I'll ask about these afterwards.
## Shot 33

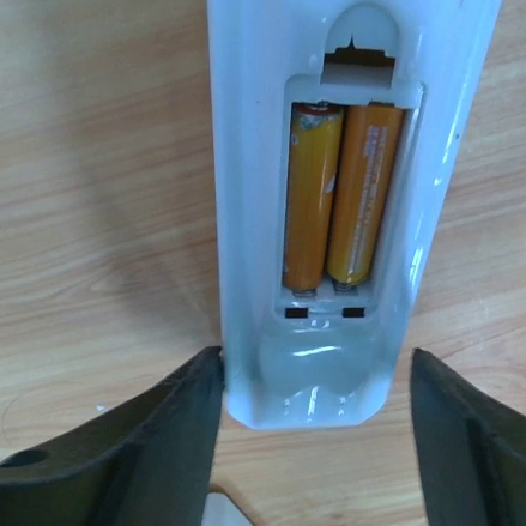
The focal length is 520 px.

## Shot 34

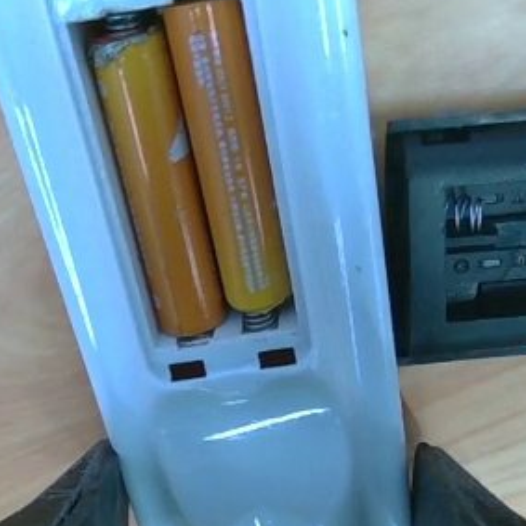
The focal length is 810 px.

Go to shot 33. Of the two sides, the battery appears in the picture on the right.
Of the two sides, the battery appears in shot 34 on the left.
